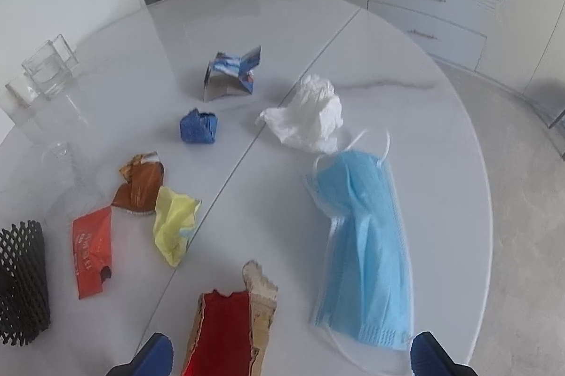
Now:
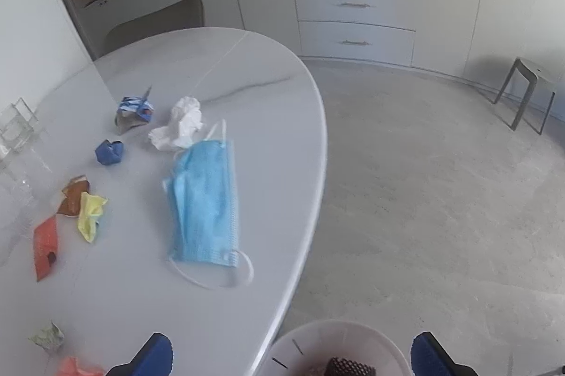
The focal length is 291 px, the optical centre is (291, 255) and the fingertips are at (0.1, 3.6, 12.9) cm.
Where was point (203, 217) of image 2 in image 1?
[389, 287]
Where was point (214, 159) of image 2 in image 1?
[383, 190]
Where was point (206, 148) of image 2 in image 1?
[369, 169]
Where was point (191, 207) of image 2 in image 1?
[377, 270]
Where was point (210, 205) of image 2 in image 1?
[394, 269]
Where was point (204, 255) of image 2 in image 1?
[386, 340]
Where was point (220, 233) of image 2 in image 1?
[403, 310]
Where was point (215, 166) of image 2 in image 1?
[387, 203]
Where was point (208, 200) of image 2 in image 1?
[392, 261]
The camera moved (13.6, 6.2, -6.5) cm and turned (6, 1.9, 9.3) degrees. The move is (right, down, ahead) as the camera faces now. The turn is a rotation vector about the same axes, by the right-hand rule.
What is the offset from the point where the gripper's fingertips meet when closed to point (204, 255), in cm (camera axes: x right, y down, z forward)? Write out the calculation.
Same point in image 1: (386, 340)
Lens distortion: small
With the camera's turn undone = (386, 340) rotated by (-6, -1.9, -9.3) degrees = (394, 357)
Disparity in x = 394 − 204 = 190 px
Pixels from centre = 394 − 291 = 103 px
Depth = (focal length × move right − pixels from centre × move ahead) ÷ disparity = (291 × 13.6 − 103 × (-6.5)) ÷ 190 = (3957.6 − (-669.5)) ÷ 190 = 4627.1 ÷ 190 = 24.4 cm
Right of the camera ≈ -7.5 cm
Down from the camera ≈ 0.1 cm
Offset = (right, down, depth) − fingertips = (-7.5, 0.1, 24.4) − (0.1, 3.6, 12.9) = (-7.6, -3.5, 11.5) cm
Between the fingers? no
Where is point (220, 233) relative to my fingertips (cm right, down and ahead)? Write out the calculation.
Same point in image 1: (403, 310)
Lens distortion: small
With the camera's turn undone = (403, 310) rotated by (-6, -1.9, -9.3) degrees = (404, 323)
Disparity in x = 404 − 220 = 184 px
Pixels from centre = 404 − 291 = 113 px
Depth = (focal length × move right − pixels from centre × move ahead) ÷ disparity = (291 × 13.6 − 113 × (-6.5)) ÷ 184 = (3957.6 − (-734.5)) ÷ 184 = 4692.1 ÷ 184 = 25.5 cm
Right of the camera = (x − centre x) × depth ÷ focal length = (220 − 291) × 25.5 ÷ 291 = -6.2 cm
Down from the camera = (y − centre y) × depth ÷ focal length = (233 − 255) × 25.5 ÷ 291 = -1.9 cm
Offset = (right, down, depth) − fingertips = (-6.2, -1.9, 25.5) − (0.1, 3.6, 12.9) = (-6.3, -5.5, 12.6) cm
Between the fingers? no
